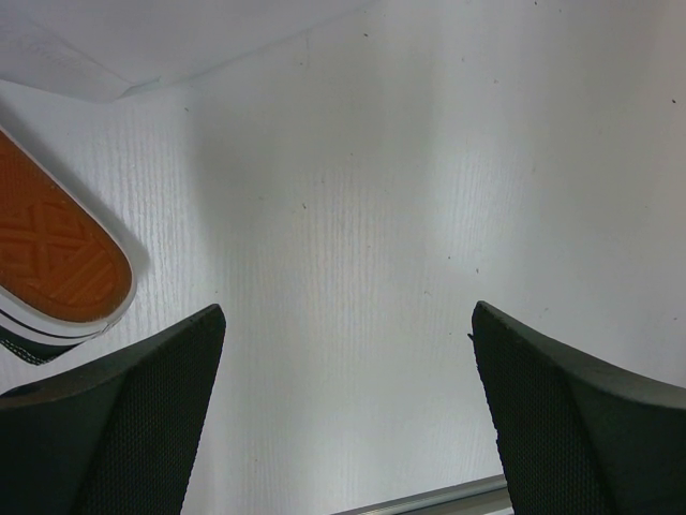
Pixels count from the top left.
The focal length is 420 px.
The scene depth at the orange-brown sole located at (54, 258) is 20 cm.
Depth-wise, of the spot at (81, 388) and the spot at (462, 160), the nearer is the spot at (81, 388).
The camera sees the spot at (575, 435) at a depth of 8 cm.
The picture puts the spot at (504, 81) at a depth of 29 cm.
